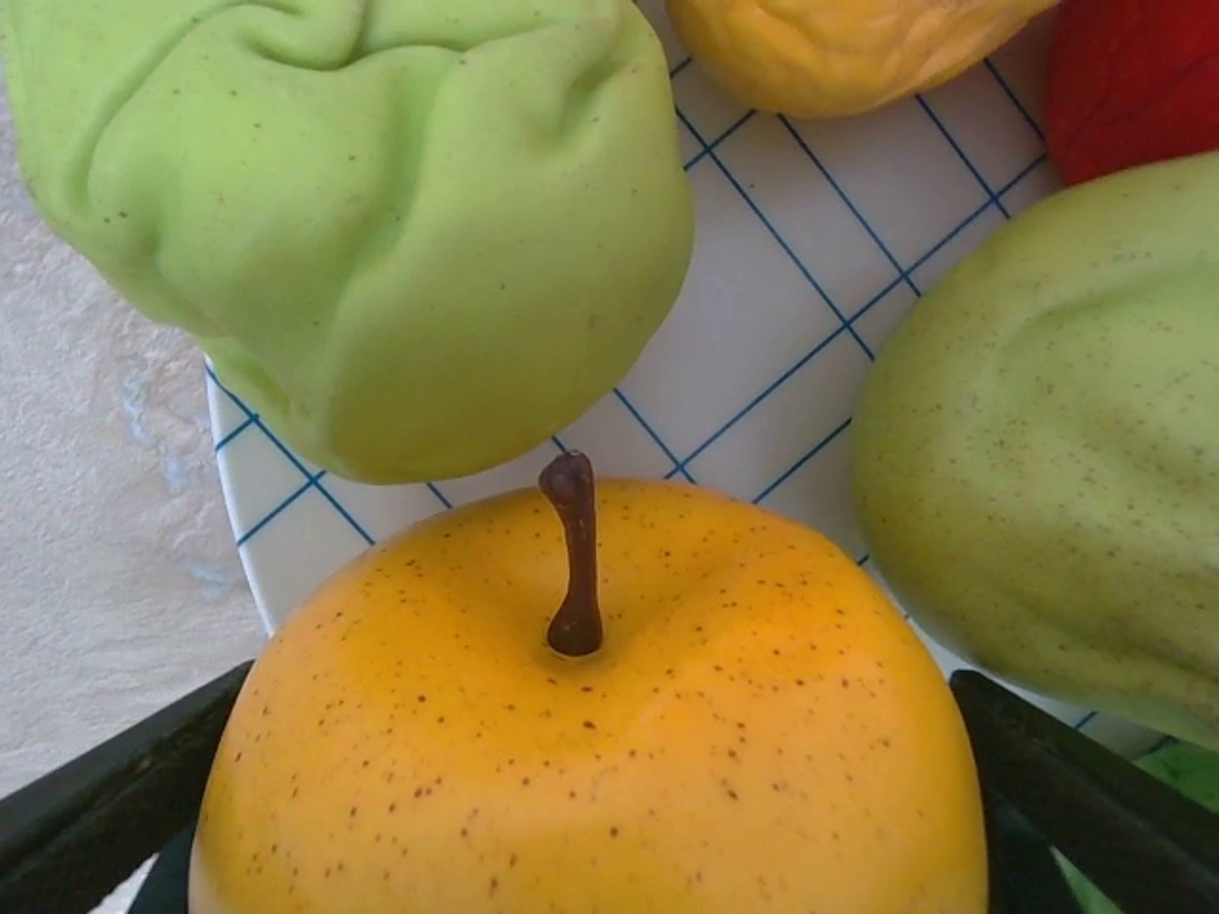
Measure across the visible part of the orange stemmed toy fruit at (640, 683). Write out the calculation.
Real size ≈ 6.6 cm
Endpoints: (246, 683), (943, 683)
Apparent size = 943 - 246 = 697 px
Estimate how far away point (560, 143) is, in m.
0.061
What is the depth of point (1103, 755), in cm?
6.9
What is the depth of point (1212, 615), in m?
0.066
